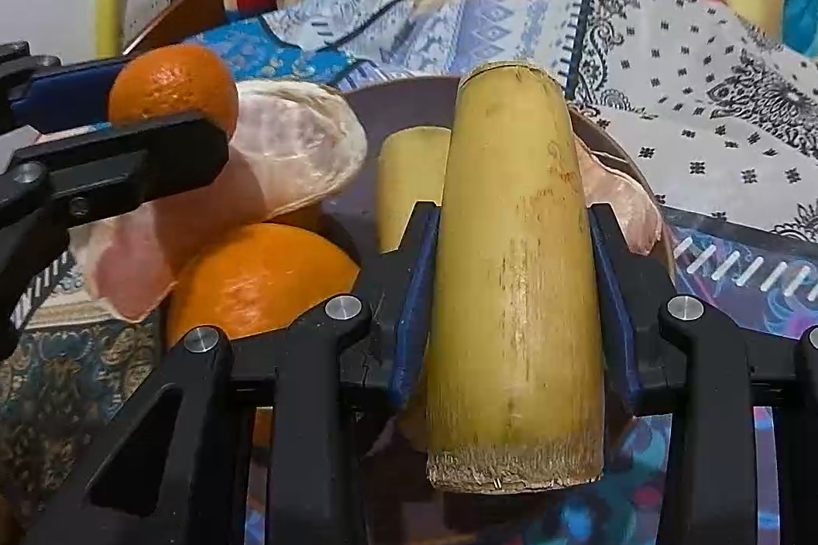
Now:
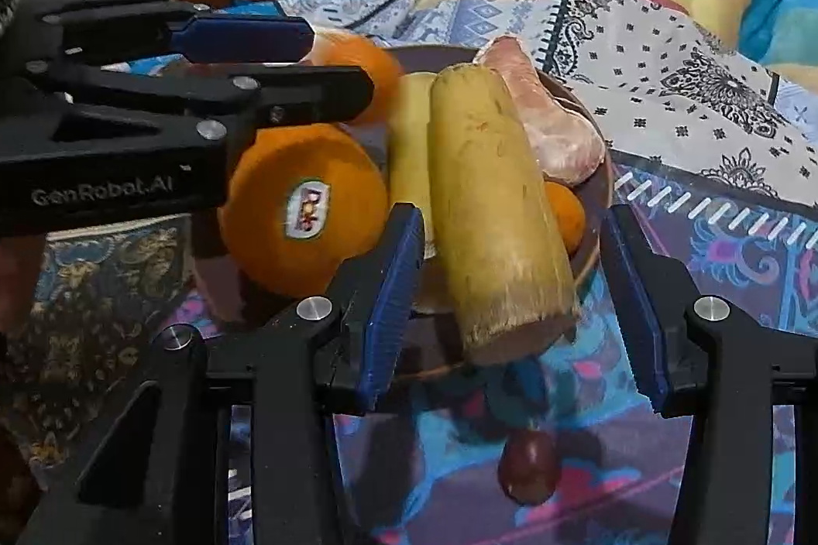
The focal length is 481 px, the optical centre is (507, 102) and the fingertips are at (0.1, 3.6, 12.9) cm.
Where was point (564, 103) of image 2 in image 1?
[605, 159]
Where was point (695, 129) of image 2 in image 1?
[763, 171]
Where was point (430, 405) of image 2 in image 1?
out of view
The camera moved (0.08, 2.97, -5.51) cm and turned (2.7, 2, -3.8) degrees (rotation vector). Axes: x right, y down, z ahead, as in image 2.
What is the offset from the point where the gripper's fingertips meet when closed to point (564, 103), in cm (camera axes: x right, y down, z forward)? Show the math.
Match in image 1: (605, 159)
Lens distortion: small
With the camera's turn undone = (605, 159) rotated by (-2.7, -2, 3.8) degrees = (584, 188)
Disparity in y = 188 − 103 = 85 px
Pixels from centre = 188 − 102 = 86 px
Depth = (focal length × move down − pixels from centre × move ahead) / disparity = (481 × 2.97 − 86 × (-5.51)) / 85 = (1428.57 − (-473.86)) / 85 = 1902.43 / 85 = 22.4 cm
Right of the camera = (x − centre x) × depth / focal length = (564 − 507) × 22.4 / 481 = 2.7 cm
Down from the camera = (y − centre y) × depth / focal length = (103 − 102) × 22.4 / 481 = 0.0 cm
Offset = (right, down, depth) − fingertips = (2.7, 0.0, 22.4) − (0.1, 3.6, 12.9) = (2.6, -3.6, 9.5) cm
Is that point where the fingertips would close? no
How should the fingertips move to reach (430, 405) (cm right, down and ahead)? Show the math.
Match in image 1: out of view, so can't triangulate
Depth ≈ 14.4 cm
Right of the camera ≈ -2.7 cm
Down from the camera ≈ 10.7 cm
Offset = (right, down, depth) − fingertips = (-2.7, 10.7, 14.4) − (0.1, 3.6, 12.9) = (-2.8, 7.1, 1.5) cm
Is that point where the fingertips would close? no
